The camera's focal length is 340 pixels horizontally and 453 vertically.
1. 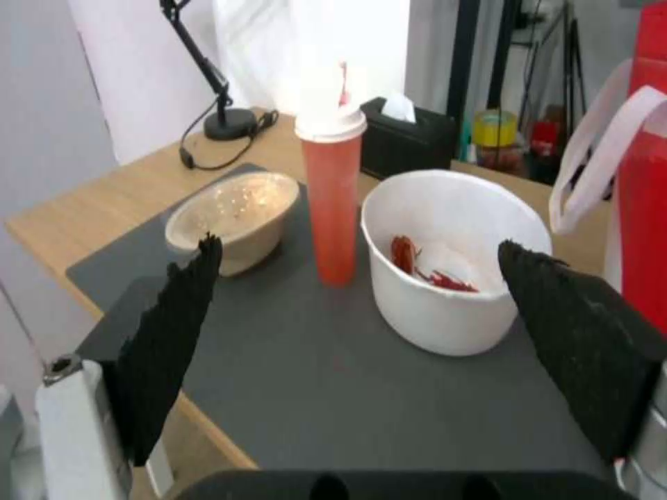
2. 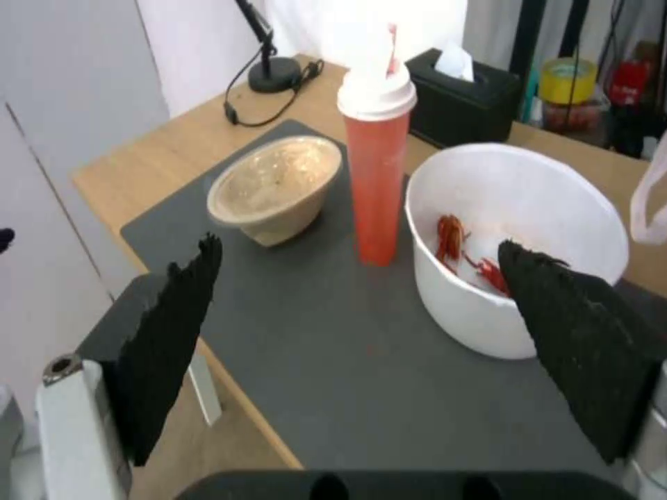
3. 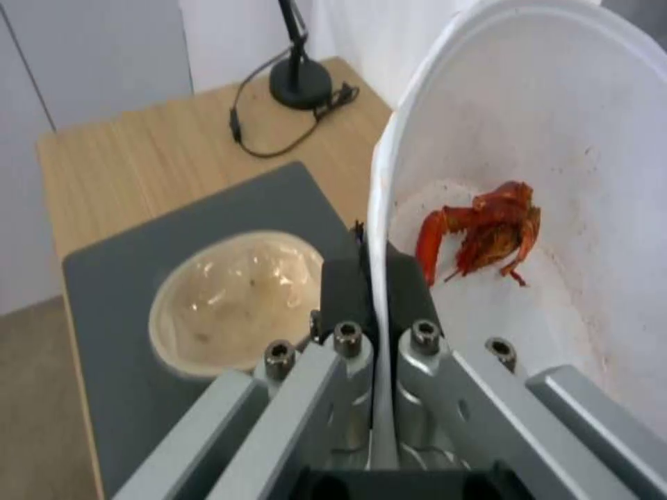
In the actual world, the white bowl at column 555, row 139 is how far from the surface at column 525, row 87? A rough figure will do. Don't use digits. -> three centimetres
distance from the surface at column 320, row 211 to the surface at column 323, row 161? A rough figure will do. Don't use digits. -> eleven centimetres
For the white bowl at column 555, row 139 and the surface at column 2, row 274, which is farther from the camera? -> the surface at column 2, row 274
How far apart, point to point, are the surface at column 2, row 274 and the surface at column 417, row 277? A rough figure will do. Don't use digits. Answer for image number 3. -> one hundred forty-nine centimetres
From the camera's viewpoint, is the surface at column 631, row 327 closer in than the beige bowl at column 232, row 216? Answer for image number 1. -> yes
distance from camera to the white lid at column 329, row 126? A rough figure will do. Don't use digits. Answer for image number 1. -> forty centimetres
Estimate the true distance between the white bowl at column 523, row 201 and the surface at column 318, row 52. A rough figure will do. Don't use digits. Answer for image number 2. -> seventy-seven centimetres
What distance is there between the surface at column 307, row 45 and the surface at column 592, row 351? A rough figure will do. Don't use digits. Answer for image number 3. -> one hundred three centimetres
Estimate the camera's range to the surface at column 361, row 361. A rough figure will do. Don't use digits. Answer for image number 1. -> forty-one centimetres
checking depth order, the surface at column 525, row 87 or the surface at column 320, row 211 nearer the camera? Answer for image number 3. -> the surface at column 525, row 87
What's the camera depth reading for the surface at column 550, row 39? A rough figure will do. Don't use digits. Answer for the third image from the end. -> two hundred thirty-four centimetres
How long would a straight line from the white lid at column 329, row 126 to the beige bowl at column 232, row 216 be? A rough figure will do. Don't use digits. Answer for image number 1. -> twenty-five centimetres
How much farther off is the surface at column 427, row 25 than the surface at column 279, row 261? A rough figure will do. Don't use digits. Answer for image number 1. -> twenty-eight centimetres
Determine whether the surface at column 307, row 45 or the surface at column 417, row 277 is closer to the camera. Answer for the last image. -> the surface at column 417, row 277
